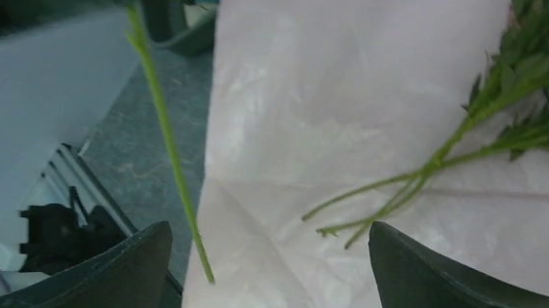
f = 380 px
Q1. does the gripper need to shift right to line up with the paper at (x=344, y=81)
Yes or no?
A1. yes

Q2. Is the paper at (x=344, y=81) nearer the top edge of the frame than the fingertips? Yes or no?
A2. yes

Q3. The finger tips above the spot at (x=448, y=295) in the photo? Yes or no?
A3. yes

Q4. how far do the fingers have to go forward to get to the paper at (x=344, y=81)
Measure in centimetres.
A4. about 32.2 centimeters

